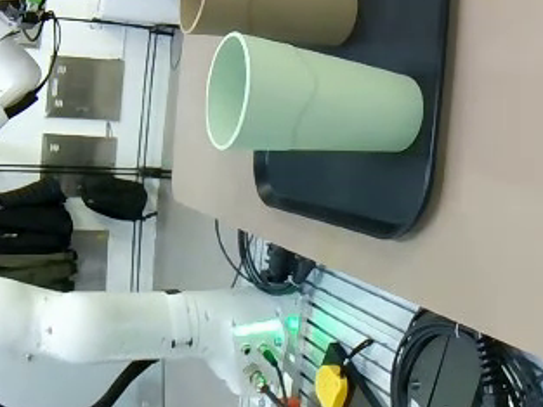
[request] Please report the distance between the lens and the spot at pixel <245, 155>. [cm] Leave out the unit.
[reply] 84.0
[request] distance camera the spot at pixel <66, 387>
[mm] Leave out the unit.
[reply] 4062
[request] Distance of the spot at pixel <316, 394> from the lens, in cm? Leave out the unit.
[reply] 90.5
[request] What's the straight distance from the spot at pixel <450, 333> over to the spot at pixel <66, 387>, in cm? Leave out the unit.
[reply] 394.9
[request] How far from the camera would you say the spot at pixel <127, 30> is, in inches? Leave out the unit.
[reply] 160.3
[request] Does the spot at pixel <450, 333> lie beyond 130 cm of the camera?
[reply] Nope
